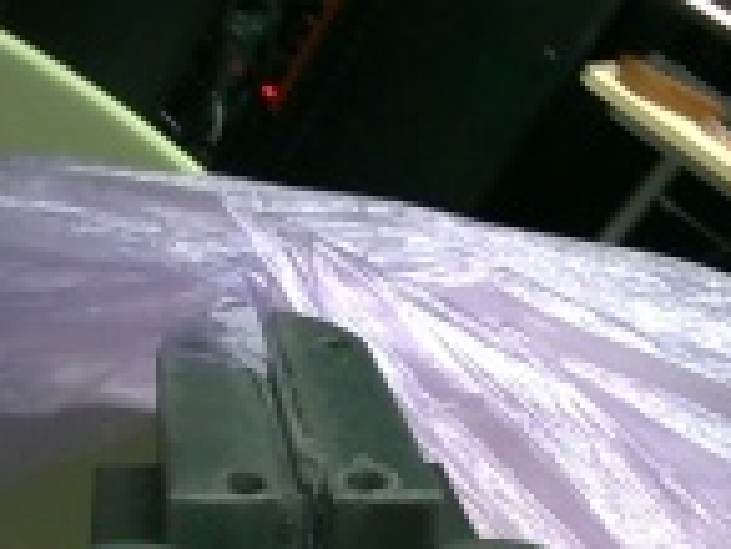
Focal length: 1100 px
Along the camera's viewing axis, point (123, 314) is 15 centimeters out.
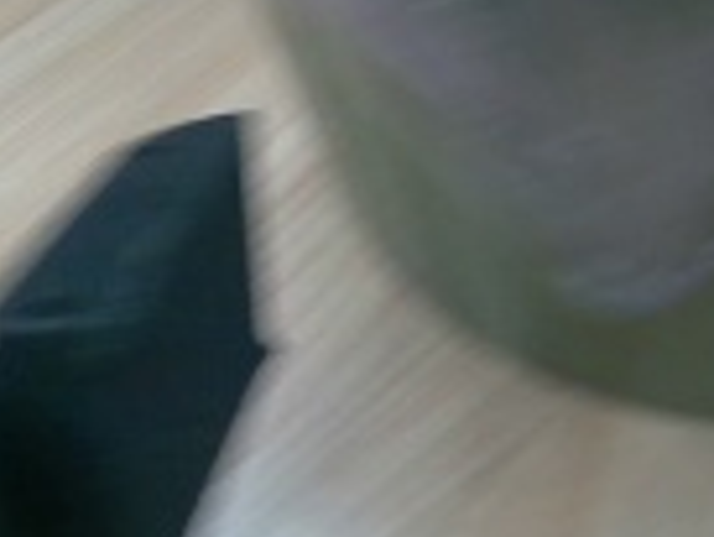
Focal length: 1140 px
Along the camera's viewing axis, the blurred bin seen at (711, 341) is 15 centimeters out.
